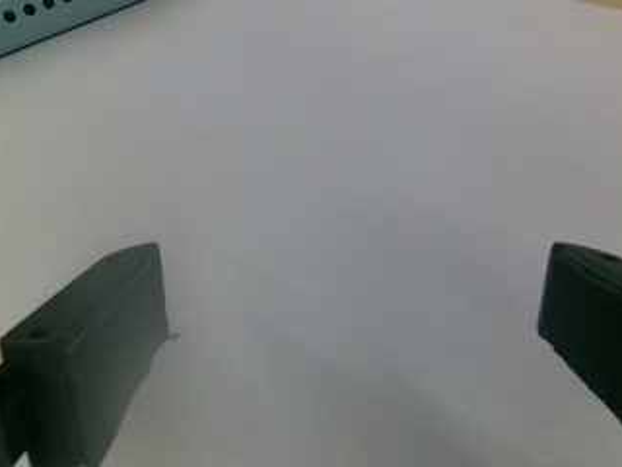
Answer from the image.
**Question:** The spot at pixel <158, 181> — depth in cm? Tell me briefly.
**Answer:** 21.2 centimeters from the camera.

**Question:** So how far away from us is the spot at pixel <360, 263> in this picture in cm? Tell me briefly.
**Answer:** The camera is 17.4 centimeters from the spot at pixel <360, 263>.

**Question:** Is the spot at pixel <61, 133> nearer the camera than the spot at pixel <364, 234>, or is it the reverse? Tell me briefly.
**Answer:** The nearer one is the spot at pixel <364, 234>.

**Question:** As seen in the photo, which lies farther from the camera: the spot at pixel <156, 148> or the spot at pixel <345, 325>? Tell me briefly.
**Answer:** The spot at pixel <156, 148> is further.

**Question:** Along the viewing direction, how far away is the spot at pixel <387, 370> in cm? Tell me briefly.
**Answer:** It's roughly 14.4 centimeters from the lens.

